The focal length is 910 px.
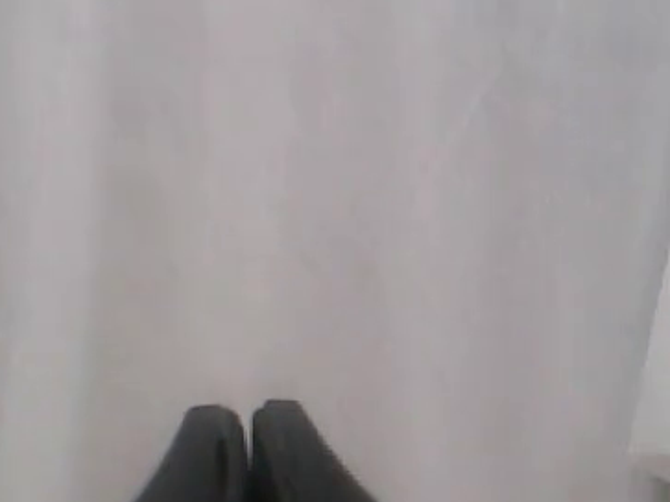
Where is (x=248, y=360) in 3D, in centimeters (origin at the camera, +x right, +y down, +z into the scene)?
(-7.7, 9.7, 79.9)

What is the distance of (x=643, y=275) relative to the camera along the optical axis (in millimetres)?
1132

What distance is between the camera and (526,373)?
101.3 cm

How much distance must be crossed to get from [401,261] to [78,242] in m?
0.333

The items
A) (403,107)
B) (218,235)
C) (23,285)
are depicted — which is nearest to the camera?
(23,285)

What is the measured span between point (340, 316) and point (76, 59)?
0.335 m

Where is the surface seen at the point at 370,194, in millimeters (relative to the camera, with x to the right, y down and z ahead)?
(33, -54, 879)

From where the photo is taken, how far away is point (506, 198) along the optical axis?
3.244 ft

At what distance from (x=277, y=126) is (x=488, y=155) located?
10.32 inches

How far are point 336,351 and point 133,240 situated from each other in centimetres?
23.1

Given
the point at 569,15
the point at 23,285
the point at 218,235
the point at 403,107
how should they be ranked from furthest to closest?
the point at 569,15 → the point at 403,107 → the point at 218,235 → the point at 23,285

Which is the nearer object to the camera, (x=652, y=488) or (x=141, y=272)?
(x=141, y=272)

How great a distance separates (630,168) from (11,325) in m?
0.754

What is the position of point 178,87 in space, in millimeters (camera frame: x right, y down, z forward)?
(-133, -138, 762)

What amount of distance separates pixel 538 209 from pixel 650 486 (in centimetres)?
39.6

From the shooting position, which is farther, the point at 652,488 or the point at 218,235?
the point at 652,488

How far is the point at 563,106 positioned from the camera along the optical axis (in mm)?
1049

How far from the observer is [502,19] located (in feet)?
3.275

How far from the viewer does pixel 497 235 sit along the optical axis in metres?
0.981

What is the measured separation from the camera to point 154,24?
753 millimetres

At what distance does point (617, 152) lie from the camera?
1.104 metres

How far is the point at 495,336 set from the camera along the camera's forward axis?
3.221 feet

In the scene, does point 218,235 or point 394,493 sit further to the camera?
point 394,493
